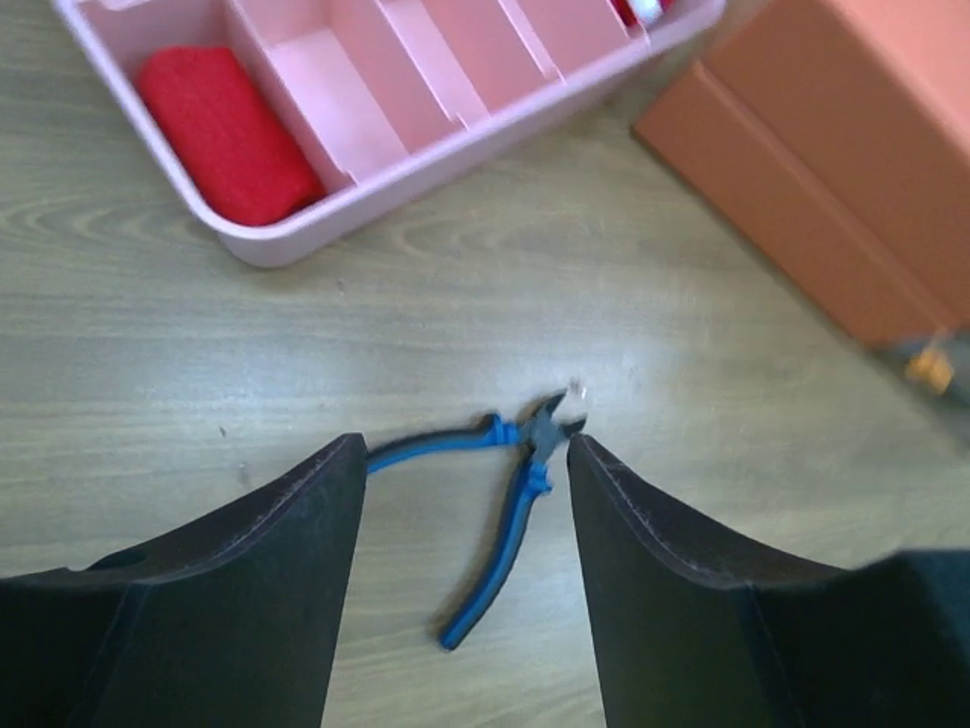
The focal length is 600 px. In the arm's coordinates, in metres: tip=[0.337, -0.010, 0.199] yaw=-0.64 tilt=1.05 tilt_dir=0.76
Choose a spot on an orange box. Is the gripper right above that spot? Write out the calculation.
Orange box: at (819, 167)
Spot straight below the gripper: (385, 453)
Offset right in the image: about 0.238 m
Offset up in the image: about 0.163 m
Image right, in the arm's axes = (cos(yaw), sin(yaw)) = (cos(-0.64), sin(-0.64)) = (0.802, -0.597)
Image up, in the arm's axes = (-sin(yaw), cos(yaw)) = (0.597, 0.802)
Move = offset right * image right + offset up * image up = 0.238 * (0.802, -0.597) + 0.163 * (0.597, 0.802) = (0.288, -0.011) m
Target = tip + move = (0.337, -0.010) + (0.288, -0.011) = (0.625, -0.021) m
Length of the move = sqrt(0.288^2 + (-0.011)^2) = 0.288 m
Lined up (within 0.02 m)? 0.288 >= 0.02, so no
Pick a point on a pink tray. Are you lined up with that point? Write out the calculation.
Pink tray: at (379, 197)
Spot straight below the gripper: (385, 453)
Offset right in the image: about -0.011 m
Offset up in the image: about 0.118 m
Image right, in the arm's axes = (cos(yaw), sin(yaw)) = (cos(-0.64), sin(-0.64)) = (0.802, -0.597)
Image up, in the arm's axes = (-sin(yaw), cos(yaw)) = (0.597, 0.802)
Move = offset right * image right + offset up * image up = -0.011 * (0.802, -0.597) + 0.118 * (0.597, 0.802) = (0.062, 0.101) m
Target = tip + move = (0.337, -0.010) + (0.062, 0.101) = (0.399, 0.091) m
Length of the move = sqrt(0.062^2 + 0.101^2) = 0.119 m
Lined up (within 0.02 m)? 0.119 >= 0.02, so no
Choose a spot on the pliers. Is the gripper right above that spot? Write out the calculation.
Pliers: at (508, 508)
Spot straight below the gripper: (385, 453)
Offset right in the image: about 0.071 m
Offset up in the image: about -0.030 m
Image right, in the arm's axes = (cos(yaw), sin(yaw)) = (cos(-0.64), sin(-0.64)) = (0.802, -0.597)
Image up, in the arm's axes = (-sin(yaw), cos(yaw)) = (0.597, 0.802)
Move = offset right * image right + offset up * image up = 0.071 * (0.802, -0.597) + (-0.030) * (0.597, 0.802) = (0.039, -0.066) m
Target = tip + move = (0.337, -0.010) + (0.039, -0.066) = (0.376, -0.076) m
Length of the move = sqrt(0.039^2 + (-0.066)^2) = 0.077 m
Lined up (within 0.02 m)? 0.077 >= 0.02, so no
